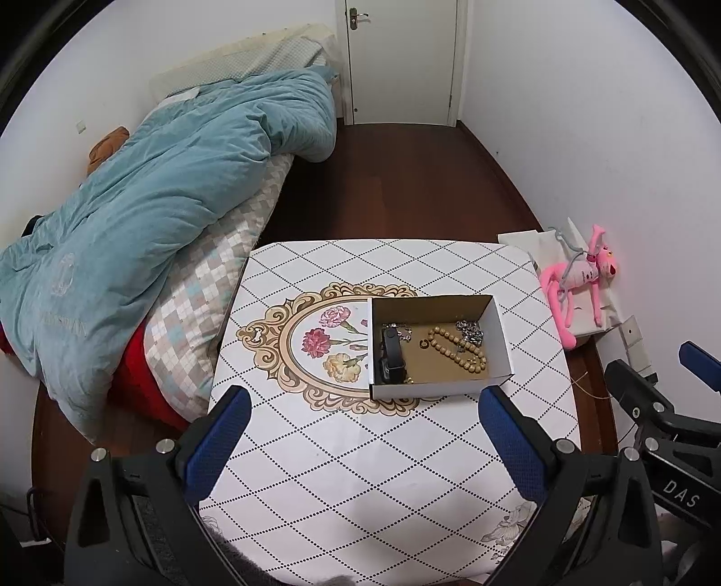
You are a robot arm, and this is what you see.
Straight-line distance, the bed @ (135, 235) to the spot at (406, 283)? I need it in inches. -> 19.2
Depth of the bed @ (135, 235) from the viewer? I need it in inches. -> 13.5
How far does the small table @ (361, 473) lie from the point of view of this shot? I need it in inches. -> 12.2
